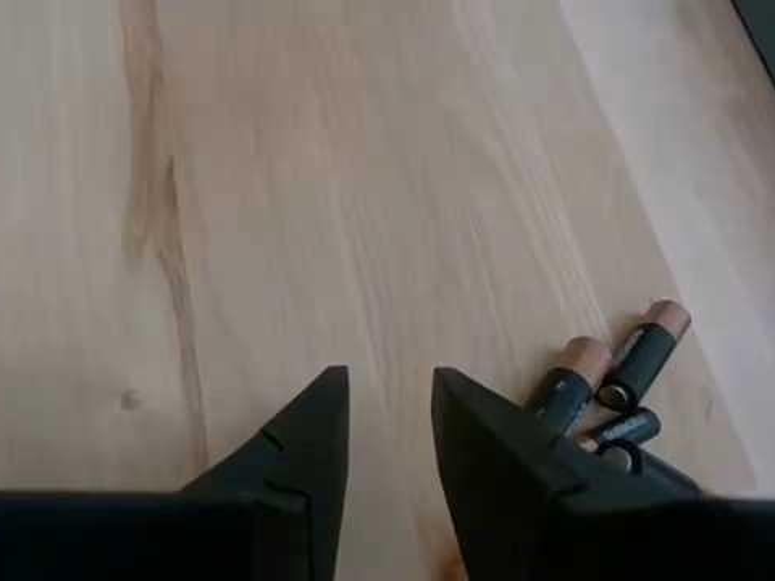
camera range to the dark battery at (651, 344) (cm)	17
